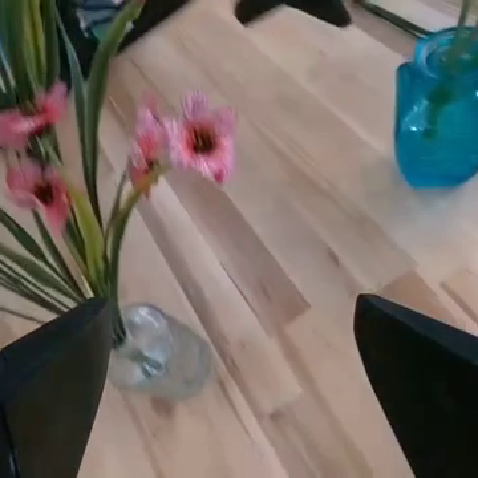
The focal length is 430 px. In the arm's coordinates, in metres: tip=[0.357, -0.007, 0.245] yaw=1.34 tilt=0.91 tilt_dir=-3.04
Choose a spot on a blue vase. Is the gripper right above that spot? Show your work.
Blue vase: at (450, 108)
Going straight down, the gripper lands at: (344, 413)
Error right in the image ≈ 0.103 m
Error up in the image ≈ 0.171 m
Image right, in the arm's axes = (cos(yaw), sin(yaw)) = (cos(1.34), sin(1.34)) = (0.229, 0.973)
Image up, in the arm's axes = (-sin(yaw), cos(yaw)) = (-0.973, 0.229)
Move = error right × image right + error up × image up = 0.103 × (0.229, 0.973) + 0.171 × (-0.973, 0.229) = (-0.143, 0.139) m
New position = tip + move = (0.357, -0.007) + (-0.143, 0.139) = (0.214, 0.132) m
Distance to move = √((-0.143)² + 0.139²) = 0.199 m
Lined up (within 0.02 m)? 0.199 ≥ 0.02, so no
